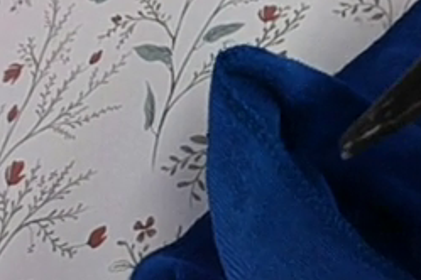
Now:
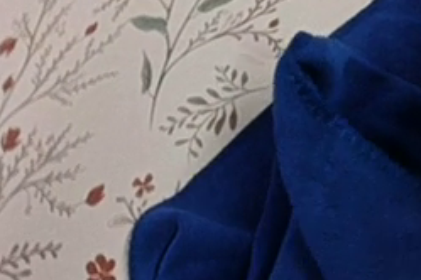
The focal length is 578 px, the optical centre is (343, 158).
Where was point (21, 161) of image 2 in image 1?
[24, 196]
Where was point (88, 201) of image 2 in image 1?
[90, 243]
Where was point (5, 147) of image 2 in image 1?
[10, 181]
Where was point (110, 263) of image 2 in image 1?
out of view
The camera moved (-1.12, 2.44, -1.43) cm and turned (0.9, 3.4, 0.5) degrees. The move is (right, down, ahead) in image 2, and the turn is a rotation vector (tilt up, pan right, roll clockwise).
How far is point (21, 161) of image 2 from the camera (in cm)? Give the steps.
Same point in image 1: (24, 196)
Lens distortion: too large to triangulate
Depth by eye: about 27.8 cm
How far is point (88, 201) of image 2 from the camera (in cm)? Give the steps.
Same point in image 1: (90, 243)
Lens distortion: too large to triangulate
Depth by eye: about 26.3 cm
